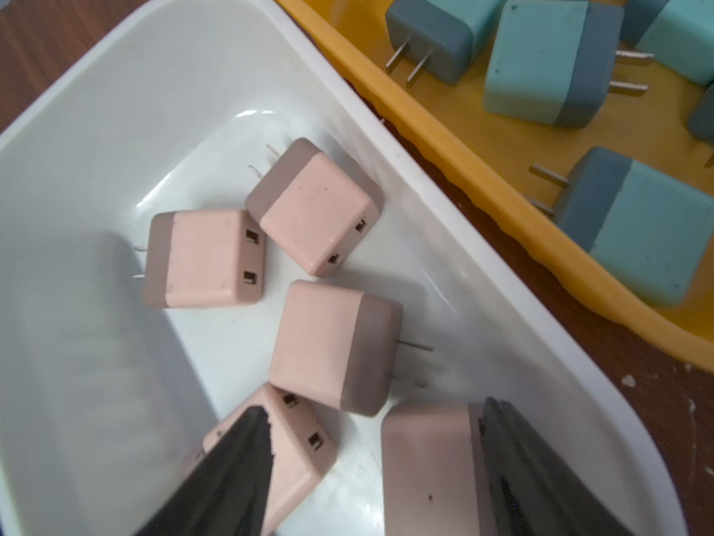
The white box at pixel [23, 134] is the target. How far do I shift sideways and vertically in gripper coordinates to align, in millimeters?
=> Left by 139 mm and up by 54 mm
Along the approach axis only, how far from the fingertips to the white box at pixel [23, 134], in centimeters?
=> 7.9 cm
